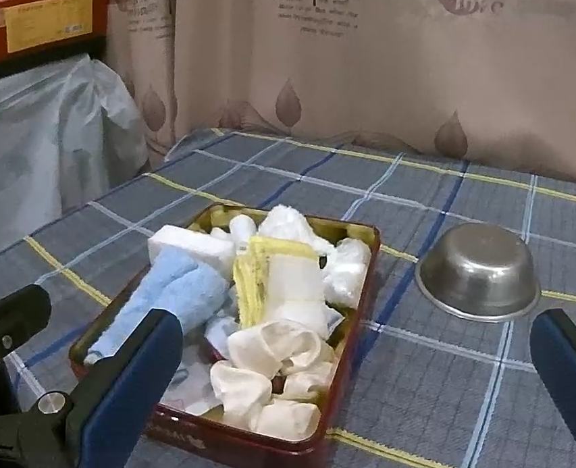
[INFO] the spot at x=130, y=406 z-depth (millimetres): 84
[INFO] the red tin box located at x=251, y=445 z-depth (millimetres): 204
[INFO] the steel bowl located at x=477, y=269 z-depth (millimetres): 333
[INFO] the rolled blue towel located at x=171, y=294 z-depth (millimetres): 276
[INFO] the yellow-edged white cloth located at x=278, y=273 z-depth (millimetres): 282
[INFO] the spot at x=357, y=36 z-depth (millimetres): 548
